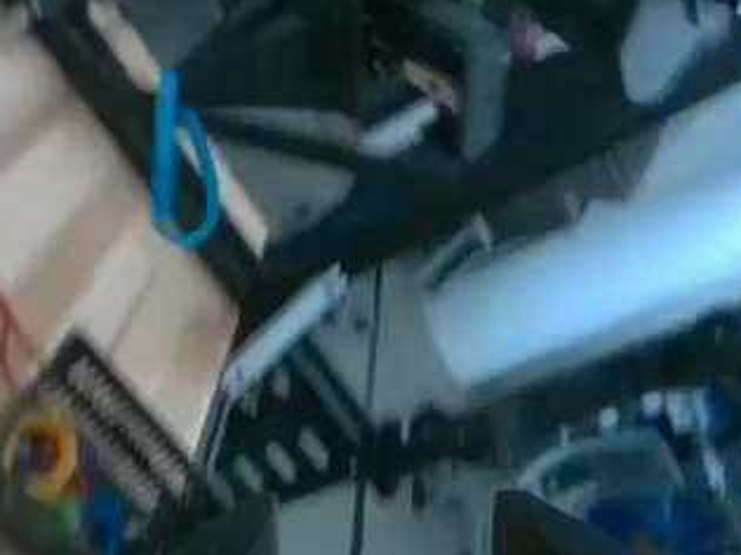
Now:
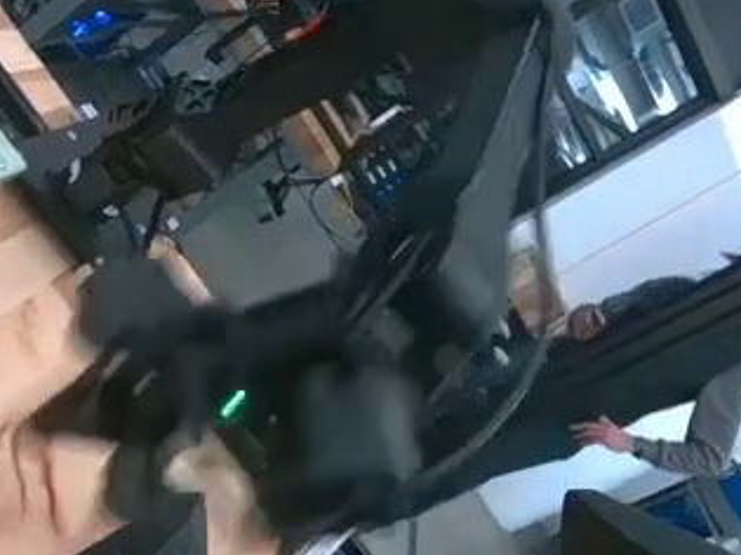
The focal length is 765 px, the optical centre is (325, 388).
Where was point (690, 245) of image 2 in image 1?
hidden
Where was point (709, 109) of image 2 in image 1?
out of view
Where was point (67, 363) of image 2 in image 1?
out of view
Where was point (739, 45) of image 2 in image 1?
out of view
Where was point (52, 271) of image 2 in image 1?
out of view
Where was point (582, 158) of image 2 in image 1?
out of view
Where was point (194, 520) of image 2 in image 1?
on the gripper
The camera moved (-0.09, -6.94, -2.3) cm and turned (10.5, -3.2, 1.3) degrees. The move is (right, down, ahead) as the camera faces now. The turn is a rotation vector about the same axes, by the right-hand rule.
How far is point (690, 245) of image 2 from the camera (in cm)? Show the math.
In image 1: hidden, so can't triangulate
Estimated depth ≈ 398.5 cm
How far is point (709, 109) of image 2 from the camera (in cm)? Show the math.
In image 1: out of view, so can't triangulate
Estimated depth ≈ 389.4 cm
